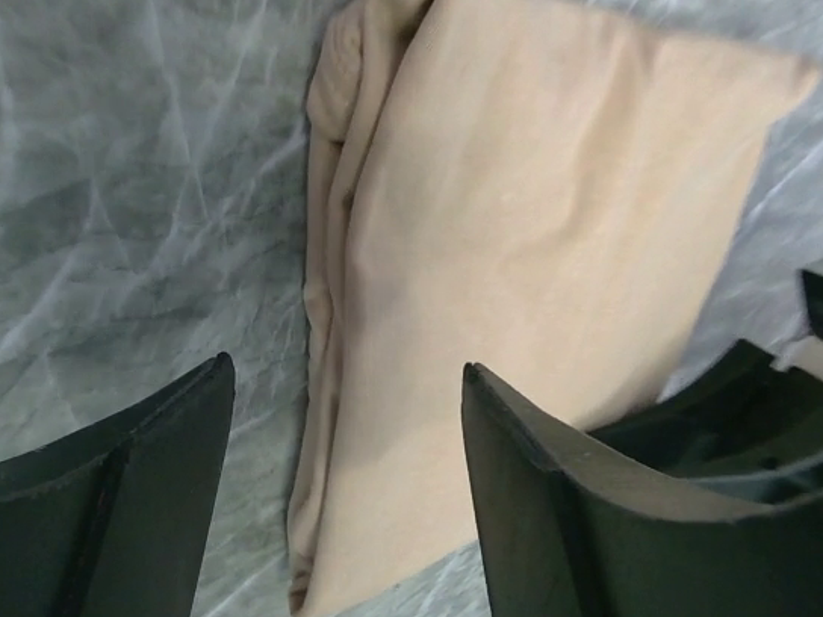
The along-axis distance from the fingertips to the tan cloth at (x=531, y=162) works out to 74 millimetres.
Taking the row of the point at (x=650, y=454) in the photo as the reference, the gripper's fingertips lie above it.
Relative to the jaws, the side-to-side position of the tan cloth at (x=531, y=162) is 57 millimetres right.
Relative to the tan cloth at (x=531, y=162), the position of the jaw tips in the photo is lower.
